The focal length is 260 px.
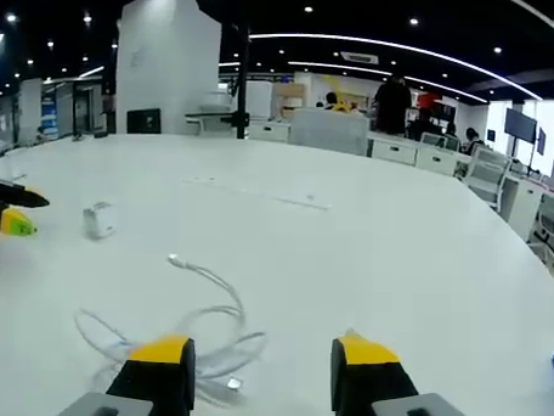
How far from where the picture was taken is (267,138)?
2.27 meters

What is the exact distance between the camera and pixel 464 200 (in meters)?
0.56

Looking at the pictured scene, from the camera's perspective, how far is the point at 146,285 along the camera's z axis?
20.2 centimetres

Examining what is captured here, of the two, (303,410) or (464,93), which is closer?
(303,410)

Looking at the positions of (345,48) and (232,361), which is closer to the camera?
(232,361)

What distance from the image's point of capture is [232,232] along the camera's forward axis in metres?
0.31

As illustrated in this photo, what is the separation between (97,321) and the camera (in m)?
0.15

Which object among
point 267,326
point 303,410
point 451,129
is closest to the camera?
point 303,410

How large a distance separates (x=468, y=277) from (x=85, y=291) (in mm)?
413

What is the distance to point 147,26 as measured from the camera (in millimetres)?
2157

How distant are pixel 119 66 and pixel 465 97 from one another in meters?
6.72

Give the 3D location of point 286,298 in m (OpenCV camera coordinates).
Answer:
(0.008, 0.077, 0.209)

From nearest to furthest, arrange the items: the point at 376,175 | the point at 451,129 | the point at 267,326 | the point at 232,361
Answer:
the point at 232,361 < the point at 267,326 < the point at 376,175 < the point at 451,129

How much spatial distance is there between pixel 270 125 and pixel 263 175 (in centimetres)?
180.7

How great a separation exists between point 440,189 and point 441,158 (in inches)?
67.41

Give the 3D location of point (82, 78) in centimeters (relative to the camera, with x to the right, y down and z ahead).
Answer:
(-439.7, -302.8, 406.1)

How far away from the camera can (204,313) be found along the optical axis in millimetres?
183

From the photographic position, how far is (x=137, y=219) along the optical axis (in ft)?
1.04

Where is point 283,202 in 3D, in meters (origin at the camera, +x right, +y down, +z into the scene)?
(0.011, -0.009, 0.416)

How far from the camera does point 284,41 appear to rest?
4.59m

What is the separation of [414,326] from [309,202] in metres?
0.28

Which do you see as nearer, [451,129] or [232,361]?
[232,361]

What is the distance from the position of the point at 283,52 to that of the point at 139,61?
3.36 meters
